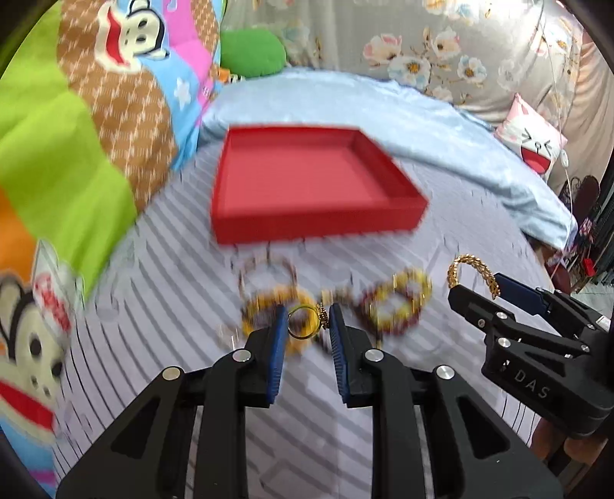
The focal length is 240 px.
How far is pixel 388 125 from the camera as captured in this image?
487 millimetres

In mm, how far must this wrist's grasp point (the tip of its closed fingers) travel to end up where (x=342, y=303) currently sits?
89

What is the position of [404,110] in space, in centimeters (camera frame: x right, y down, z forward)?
(32.1, -45.5, 62.9)

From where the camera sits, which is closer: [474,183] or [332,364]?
[332,364]

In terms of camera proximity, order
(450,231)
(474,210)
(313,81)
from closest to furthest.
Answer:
(450,231)
(474,210)
(313,81)

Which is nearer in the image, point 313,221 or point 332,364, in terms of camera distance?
point 332,364

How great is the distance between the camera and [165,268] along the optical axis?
0.21 m

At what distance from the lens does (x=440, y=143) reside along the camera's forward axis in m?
0.47

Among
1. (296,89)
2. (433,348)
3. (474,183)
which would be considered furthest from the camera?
(296,89)

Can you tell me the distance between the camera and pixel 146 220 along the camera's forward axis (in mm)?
254

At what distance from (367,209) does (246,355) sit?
7.82 inches

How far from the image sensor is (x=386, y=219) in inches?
10.04

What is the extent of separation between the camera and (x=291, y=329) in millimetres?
184

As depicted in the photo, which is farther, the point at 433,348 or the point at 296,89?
the point at 296,89

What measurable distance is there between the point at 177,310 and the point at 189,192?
18.1 cm

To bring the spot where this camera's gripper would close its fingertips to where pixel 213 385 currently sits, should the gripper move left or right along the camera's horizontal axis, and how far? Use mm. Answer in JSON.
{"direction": "left", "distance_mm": 27}

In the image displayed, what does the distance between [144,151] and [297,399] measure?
1.148ft

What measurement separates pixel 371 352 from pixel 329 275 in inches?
6.17

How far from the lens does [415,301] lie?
0.21 metres

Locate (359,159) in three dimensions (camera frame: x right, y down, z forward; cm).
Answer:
(9.6, -16.3, 40.1)

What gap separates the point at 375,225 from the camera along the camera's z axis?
26.0 cm

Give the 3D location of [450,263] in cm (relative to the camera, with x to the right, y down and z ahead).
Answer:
(18.0, 1.7, 25.8)

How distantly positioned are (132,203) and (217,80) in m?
0.60

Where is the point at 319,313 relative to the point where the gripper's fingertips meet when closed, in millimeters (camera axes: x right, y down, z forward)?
(11, 18, 64)

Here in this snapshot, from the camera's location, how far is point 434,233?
29.1 cm

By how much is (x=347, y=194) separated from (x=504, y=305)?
0.871 ft

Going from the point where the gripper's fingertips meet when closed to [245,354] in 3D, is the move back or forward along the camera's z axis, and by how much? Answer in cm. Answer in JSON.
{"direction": "back", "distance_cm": 5.7}
